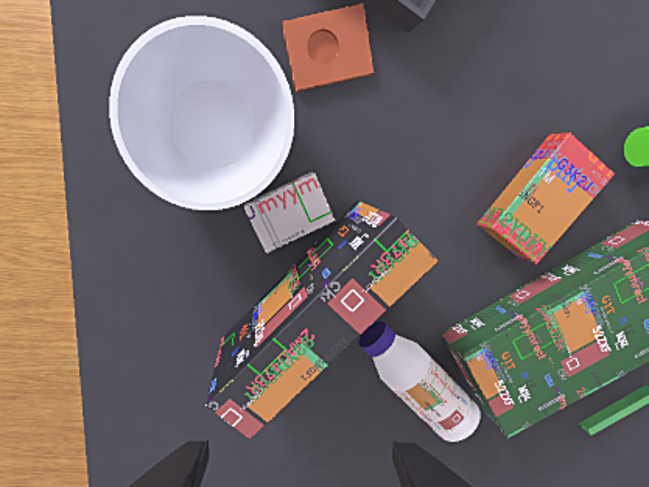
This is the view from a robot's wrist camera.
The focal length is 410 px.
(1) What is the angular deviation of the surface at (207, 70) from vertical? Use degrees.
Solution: 44
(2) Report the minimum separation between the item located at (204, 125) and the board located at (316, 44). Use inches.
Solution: 0.9
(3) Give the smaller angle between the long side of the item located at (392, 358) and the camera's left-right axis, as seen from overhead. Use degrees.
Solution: 47
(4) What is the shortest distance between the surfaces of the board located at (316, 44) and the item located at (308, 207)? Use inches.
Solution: 2.5
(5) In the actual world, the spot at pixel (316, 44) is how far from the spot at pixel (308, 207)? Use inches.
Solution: 4.9
